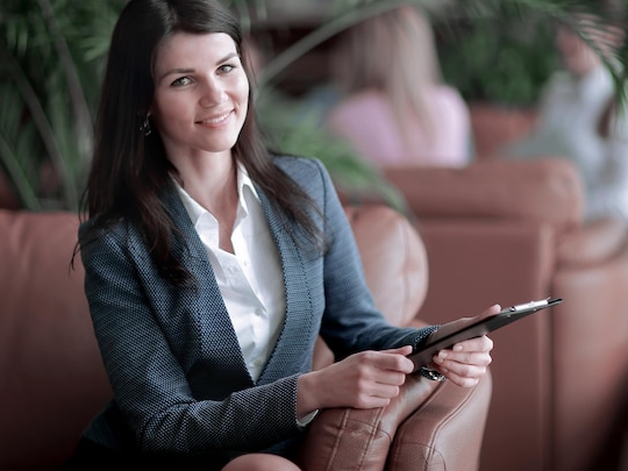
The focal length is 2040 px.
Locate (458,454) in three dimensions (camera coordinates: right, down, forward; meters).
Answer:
(0.21, 0.32, 2.95)

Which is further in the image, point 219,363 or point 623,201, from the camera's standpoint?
point 623,201

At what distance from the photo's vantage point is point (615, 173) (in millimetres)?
6534

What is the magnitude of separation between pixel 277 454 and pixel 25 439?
82cm

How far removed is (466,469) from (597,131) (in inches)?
160

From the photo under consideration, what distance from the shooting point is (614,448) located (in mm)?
5149

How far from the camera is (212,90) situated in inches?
120

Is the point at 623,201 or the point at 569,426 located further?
the point at 623,201

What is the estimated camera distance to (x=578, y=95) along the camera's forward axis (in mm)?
7288

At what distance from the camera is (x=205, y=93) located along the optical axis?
3.05m

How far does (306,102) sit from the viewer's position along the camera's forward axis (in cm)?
1172

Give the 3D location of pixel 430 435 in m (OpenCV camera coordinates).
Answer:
(0.16, 0.28, 2.85)

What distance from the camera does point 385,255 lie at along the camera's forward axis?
3831 mm

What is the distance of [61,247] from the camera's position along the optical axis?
12.9 ft

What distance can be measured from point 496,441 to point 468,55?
270 inches

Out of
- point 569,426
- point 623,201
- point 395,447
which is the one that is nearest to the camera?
point 395,447

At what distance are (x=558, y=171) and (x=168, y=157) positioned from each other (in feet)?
5.10

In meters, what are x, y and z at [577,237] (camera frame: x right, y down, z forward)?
(0.61, 0.01, 4.73)

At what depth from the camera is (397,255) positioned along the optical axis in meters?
3.84

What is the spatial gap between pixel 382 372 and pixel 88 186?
0.72 m

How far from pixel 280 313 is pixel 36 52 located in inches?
64.3

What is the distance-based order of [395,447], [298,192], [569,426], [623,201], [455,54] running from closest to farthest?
[395,447], [298,192], [569,426], [623,201], [455,54]
